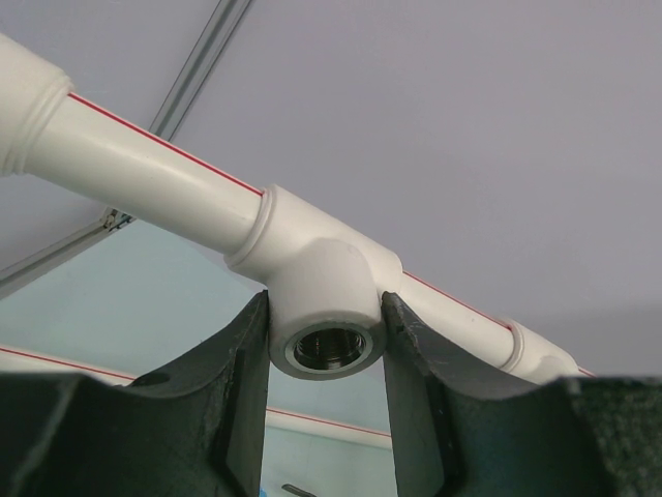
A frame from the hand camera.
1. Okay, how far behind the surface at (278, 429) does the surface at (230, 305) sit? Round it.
approximately 13 cm
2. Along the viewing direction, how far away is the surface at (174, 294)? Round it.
approximately 63 cm
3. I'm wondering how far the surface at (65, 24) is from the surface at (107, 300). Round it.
approximately 33 cm
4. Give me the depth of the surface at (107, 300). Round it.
approximately 53 cm
